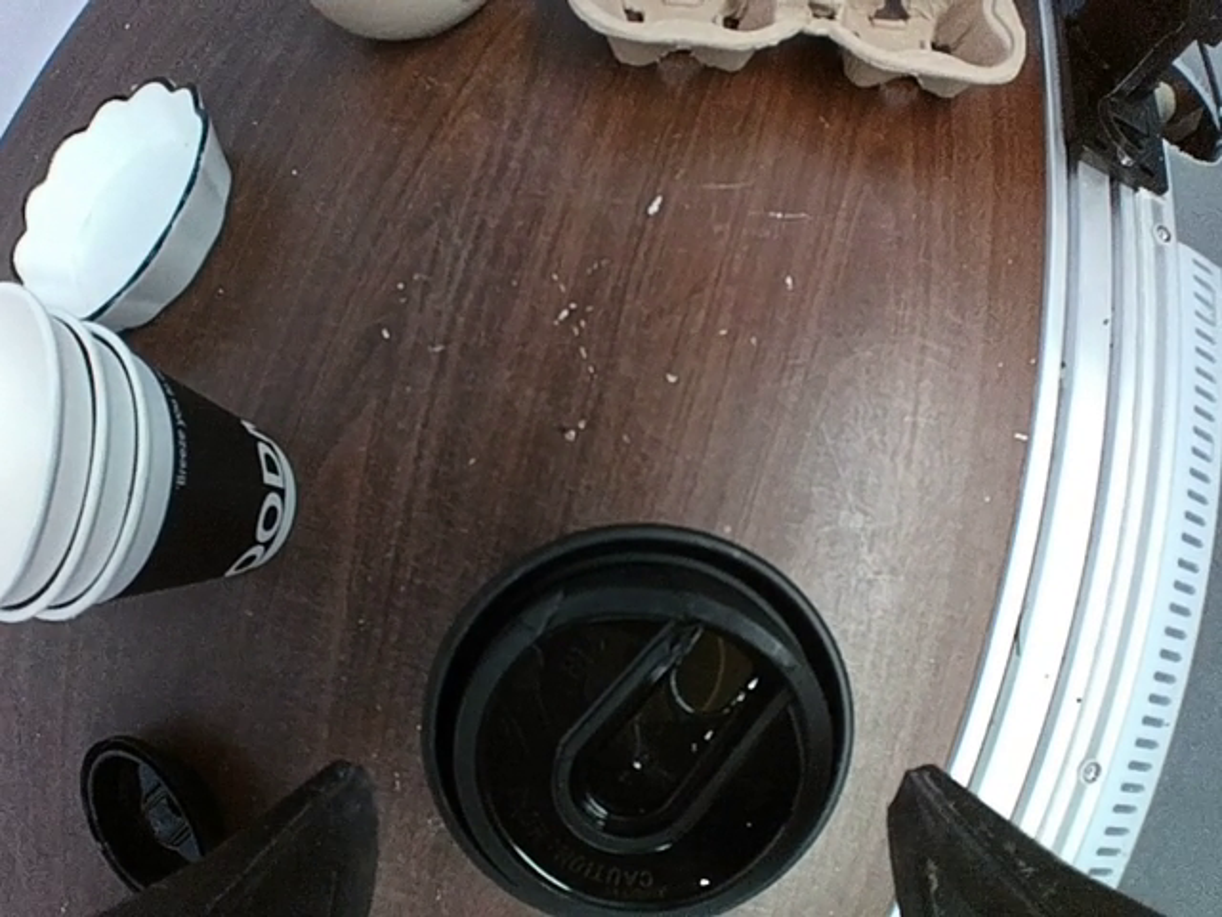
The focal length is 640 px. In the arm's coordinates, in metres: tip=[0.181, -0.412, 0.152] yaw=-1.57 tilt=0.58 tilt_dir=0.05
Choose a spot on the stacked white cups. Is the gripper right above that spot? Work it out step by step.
Stacked white cups: at (75, 478)
Going straight down, the gripper lands at: (638, 778)
Gap right in the image: about -0.132 m
Gap up in the image: about 0.054 m
Image right, in the arm's axes = (cos(yaw), sin(yaw)) = (cos(-1.57), sin(-1.57)) = (0.001, -1.000)
Image up, in the arm's axes = (-sin(yaw), cos(yaw)) = (1.000, 0.001)
Move = gap right * image right + gap up * image up = -0.132 * (0.001, -1.000) + 0.054 * (1.000, 0.001) = (0.054, 0.132) m
Goal = tip + move = (0.181, -0.412) + (0.054, 0.132) = (0.235, -0.280) m
Distance to move = sqrt(0.054^2 + 0.132^2) = 0.143 m
Lined up (within 0.02 m)? 0.143 >= 0.02, so no
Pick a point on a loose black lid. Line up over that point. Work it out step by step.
Loose black lid: at (144, 812)
Going straight down, the gripper lands at: (638, 778)
Gap right in the image: about -0.242 m
Gap up in the image: about -0.090 m
Image right, in the arm's axes = (cos(yaw), sin(yaw)) = (cos(-1.57), sin(-1.57)) = (0.001, -1.000)
Image up, in the arm's axes = (-sin(yaw), cos(yaw)) = (1.000, 0.001)
Move = gap right * image right + gap up * image up = -0.242 * (0.001, -1.000) + (-0.090) * (1.000, 0.001) = (-0.090, 0.242) m
Goal = tip + move = (0.181, -0.412) + (-0.090, 0.242) = (0.091, -0.170) m
Distance to move = sqrt((-0.090)^2 + 0.242^2) = 0.258 m
Lined up before moving (within 0.02 m)? 0.258 >= 0.02, so no
